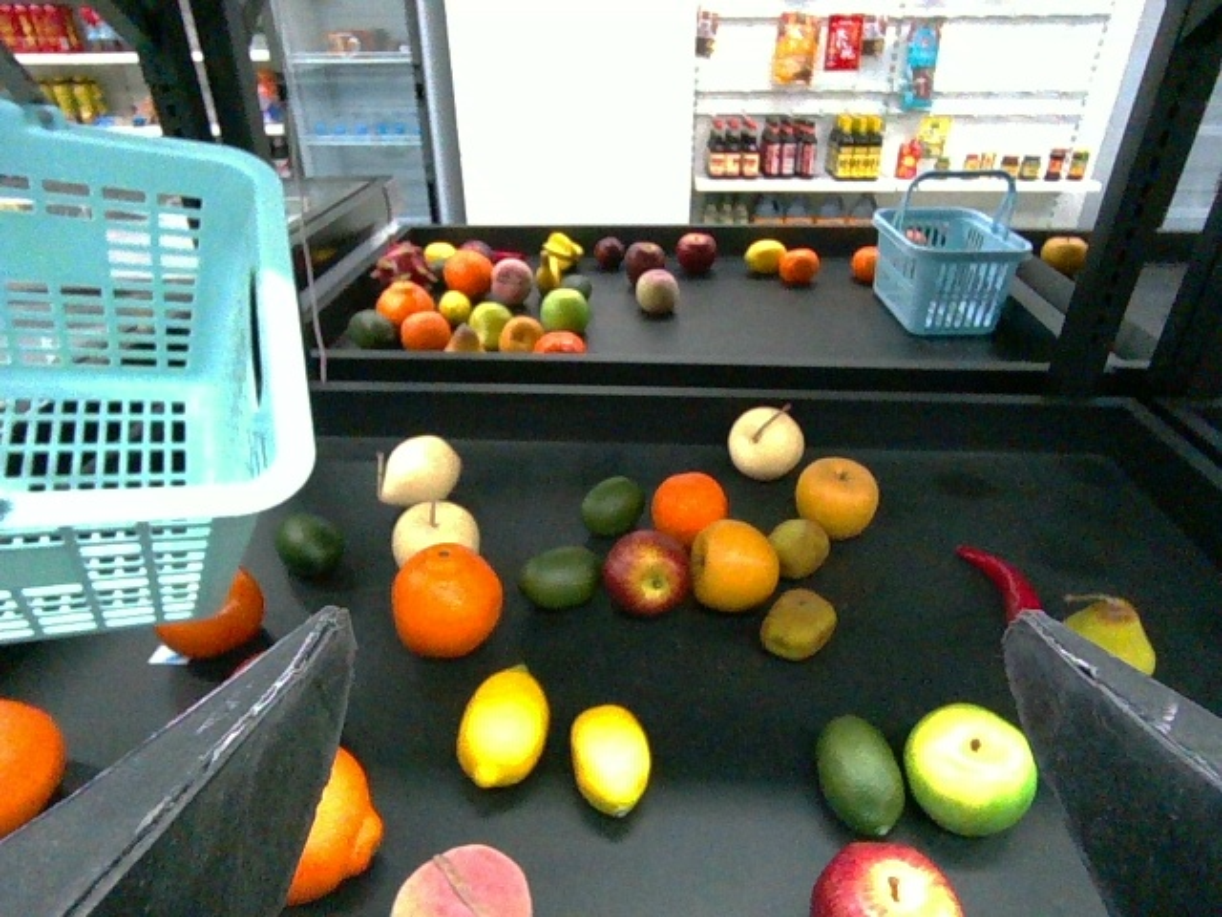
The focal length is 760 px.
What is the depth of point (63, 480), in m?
0.509
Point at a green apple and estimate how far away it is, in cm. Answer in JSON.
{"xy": [969, 763], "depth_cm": 49.9}
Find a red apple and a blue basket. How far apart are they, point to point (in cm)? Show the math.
Red apple: pixel (875, 877), depth ≈ 42.8 cm
Blue basket: pixel (155, 396), depth ≈ 56.0 cm
Offset across the image ≈ 56.5 cm
Depth offset = 56.0 - 42.8 = 13.2 cm
Distance = sqrt(offset across the image^2 + depth offset^2) = sqrt(56.5^2 + 13.2^2) = 58.0 cm
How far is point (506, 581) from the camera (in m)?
0.752
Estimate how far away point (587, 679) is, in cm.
64.2
